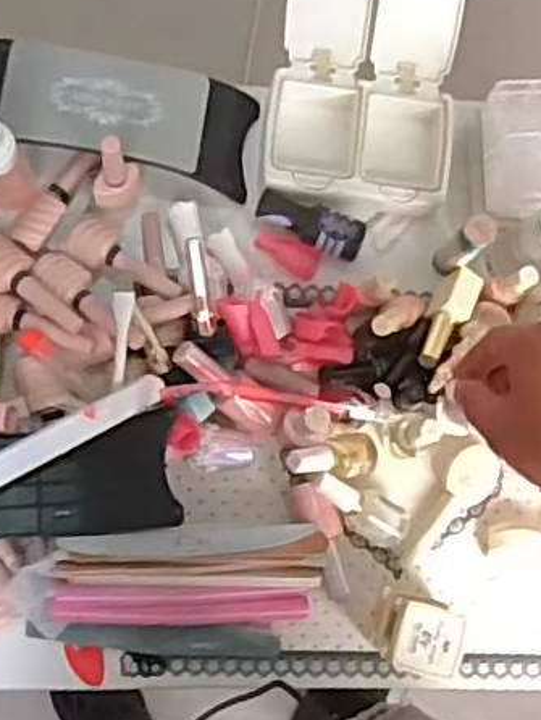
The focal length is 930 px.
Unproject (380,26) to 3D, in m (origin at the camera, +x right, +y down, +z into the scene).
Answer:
(0.081, -0.245, 0.704)

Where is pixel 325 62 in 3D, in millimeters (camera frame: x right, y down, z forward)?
(40, -218, 700)

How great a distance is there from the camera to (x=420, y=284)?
71.2 cm

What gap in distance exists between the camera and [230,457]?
25.78 inches

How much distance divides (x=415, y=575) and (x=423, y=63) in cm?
38.0

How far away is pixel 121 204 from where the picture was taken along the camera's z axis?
26.55 inches

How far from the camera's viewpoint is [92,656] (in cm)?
64.0

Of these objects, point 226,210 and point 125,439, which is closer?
point 125,439

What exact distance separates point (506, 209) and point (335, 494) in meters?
0.24

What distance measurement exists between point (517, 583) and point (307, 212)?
31.4 cm

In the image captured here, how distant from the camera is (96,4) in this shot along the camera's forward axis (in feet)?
5.39

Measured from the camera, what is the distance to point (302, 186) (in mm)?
683

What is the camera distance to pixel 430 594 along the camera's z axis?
675 millimetres

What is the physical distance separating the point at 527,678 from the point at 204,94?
483 millimetres

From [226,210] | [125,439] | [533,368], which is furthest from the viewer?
[226,210]

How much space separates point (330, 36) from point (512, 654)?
0.47 meters

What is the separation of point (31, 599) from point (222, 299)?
0.24 meters

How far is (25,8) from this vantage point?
1618mm

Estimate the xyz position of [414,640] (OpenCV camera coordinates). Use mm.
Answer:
(93, 182, 596)

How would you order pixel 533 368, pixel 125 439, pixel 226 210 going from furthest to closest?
1. pixel 226 210
2. pixel 125 439
3. pixel 533 368

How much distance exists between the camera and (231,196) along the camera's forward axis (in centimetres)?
69.7

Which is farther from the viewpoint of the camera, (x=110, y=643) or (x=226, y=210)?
(x=226, y=210)
